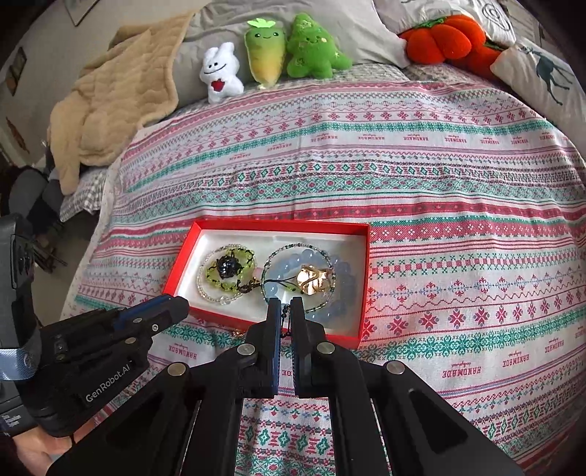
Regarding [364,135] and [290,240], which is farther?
[364,135]

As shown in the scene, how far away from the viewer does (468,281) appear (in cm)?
16.6

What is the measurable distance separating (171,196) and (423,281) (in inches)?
14.79

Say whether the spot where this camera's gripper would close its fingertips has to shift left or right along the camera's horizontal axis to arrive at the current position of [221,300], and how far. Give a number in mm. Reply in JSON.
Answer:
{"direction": "left", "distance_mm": 61}

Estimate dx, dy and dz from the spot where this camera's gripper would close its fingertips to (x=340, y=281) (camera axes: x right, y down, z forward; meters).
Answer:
(0.041, -0.010, 0.044)

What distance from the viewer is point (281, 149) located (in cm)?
32.9

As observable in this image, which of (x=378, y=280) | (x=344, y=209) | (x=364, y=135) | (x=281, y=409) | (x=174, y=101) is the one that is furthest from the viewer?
(x=174, y=101)

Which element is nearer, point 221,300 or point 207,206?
point 221,300

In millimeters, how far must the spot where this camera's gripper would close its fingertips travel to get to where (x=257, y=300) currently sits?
66

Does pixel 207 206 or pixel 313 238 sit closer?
pixel 313 238

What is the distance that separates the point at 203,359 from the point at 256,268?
11.6cm

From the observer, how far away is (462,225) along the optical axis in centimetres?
19.2

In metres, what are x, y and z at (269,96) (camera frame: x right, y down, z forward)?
(-0.036, -0.303, 0.381)

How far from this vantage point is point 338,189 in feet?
0.827

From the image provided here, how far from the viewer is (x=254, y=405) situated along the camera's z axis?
17.0 cm

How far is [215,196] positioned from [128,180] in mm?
392

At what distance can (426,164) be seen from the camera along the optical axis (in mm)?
250

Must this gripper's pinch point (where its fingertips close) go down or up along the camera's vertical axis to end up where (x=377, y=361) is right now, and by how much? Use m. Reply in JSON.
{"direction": "down", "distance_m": 0.056}

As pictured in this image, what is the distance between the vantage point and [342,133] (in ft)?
0.995

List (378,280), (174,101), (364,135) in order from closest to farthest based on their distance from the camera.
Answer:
(378,280), (364,135), (174,101)

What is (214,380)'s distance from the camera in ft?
0.204

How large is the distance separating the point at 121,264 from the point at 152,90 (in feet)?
2.211

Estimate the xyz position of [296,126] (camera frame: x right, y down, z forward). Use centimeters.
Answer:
(1.5, -20.1, 33.8)

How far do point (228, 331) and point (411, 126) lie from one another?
1.244 feet

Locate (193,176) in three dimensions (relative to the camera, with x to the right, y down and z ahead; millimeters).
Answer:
(-161, -122, 352)

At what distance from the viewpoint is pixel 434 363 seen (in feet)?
0.463

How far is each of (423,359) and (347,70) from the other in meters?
0.667
